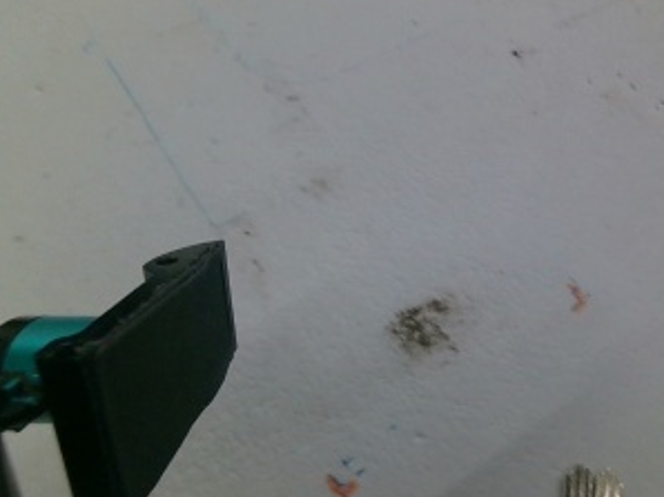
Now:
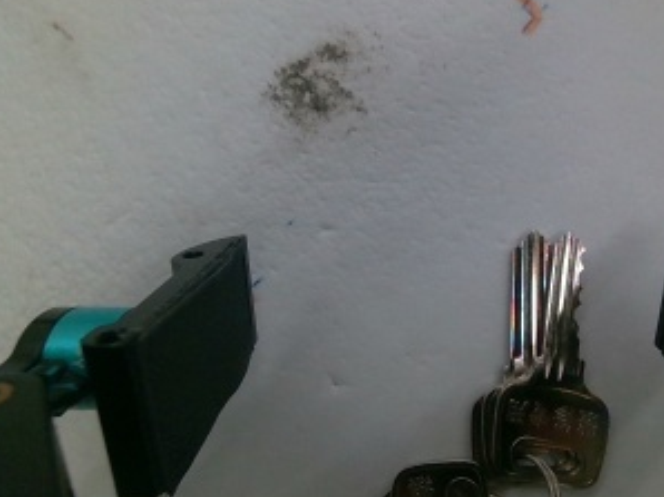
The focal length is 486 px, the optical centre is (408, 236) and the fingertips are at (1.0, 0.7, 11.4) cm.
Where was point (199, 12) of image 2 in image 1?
[350, 266]
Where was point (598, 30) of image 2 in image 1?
[626, 316]
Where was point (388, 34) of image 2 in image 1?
[477, 299]
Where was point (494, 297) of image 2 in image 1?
out of view
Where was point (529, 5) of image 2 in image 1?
[576, 292]
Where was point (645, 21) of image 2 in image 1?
[660, 314]
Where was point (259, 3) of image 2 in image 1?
[391, 265]
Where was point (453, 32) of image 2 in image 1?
[522, 303]
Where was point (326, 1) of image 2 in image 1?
[436, 271]
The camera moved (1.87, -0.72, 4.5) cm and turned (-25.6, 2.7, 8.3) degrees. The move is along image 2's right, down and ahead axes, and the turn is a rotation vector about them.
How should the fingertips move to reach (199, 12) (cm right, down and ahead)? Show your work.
Match in image 1: (350, 266)
Lens distortion: small
With the camera's turn undone = (350, 266) rotated by (25.6, -2.7, -8.3) degrees = (310, 50)
Parallax in x = 310 - 199 = 111 px
Pixels from centre = 310 - 408 = -98 px
Depth = (focal length · move right - pixels from centre · move ahead) / parallax = (486 · 1.87 - (-98) · 4.5) / 111 = (908.82 - (-441)) / 111 = 1349.82 / 111 = 12.2 cm
Right of the camera = (x - centre x) · depth / focal length = (199 - 408) · 12.2 / 486 = -5.2 cm
Down from the camera = (y - centre y) · depth / focal length = (12 - 236) · 12.2 / 486 = -5.6 cm
From the fingertips = (right, down, depth) - fingertips = (-5.2, -5.6, 12.2) - (1.0, 0.7, 11.4) = (-6.2, -6.3, 0.8) cm
Between the fingers? no
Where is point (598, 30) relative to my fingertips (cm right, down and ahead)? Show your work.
Match in image 1: (626, 316)
Lens distortion: small, but there's too little parallax to triangulate reliably
Depth by eye ≈ 12.0 cm
Right of the camera = (x - centre x) · depth / focal length = (598 - 408) · 12.0 / 486 = 4.7 cm
Down from the camera = (y - centre y) · depth / focal length = (30 - 236) · 12.0 / 486 = -5.1 cm
From the fingertips = (right, down, depth) - fingertips = (4.7, -5.1, 12.0) - (1.0, 0.7, 11.4) = (3.7, -5.8, 0.6) cm
Between the fingers? no
